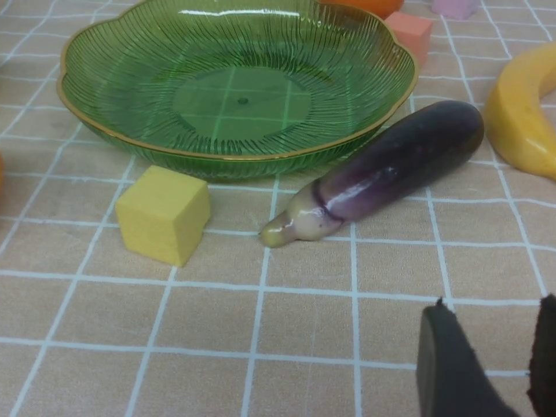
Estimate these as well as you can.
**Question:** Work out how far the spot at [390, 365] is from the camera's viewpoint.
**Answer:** 24 cm

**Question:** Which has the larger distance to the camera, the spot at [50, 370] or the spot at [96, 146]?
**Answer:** the spot at [96, 146]

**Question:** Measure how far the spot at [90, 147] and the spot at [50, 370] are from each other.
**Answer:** 17 cm

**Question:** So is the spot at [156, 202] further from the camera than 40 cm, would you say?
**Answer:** no

